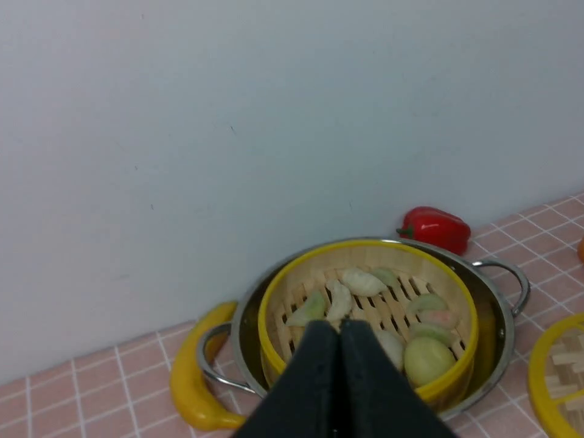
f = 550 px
Tell me how far into the scene the point at (502, 403) sits, measured from the camera. Use cm. Reply in plain English. -> Estimated at 52.0 cm.
I want to know how far the point at (391, 188) is from the camera. Use cm. Reply in plain English. -> The point at (391, 188) sits about 68.9 cm away.
So how far is the point at (391, 188) from the point at (122, 182), in cm? Reply in plain English. -> Around 32.2 cm.
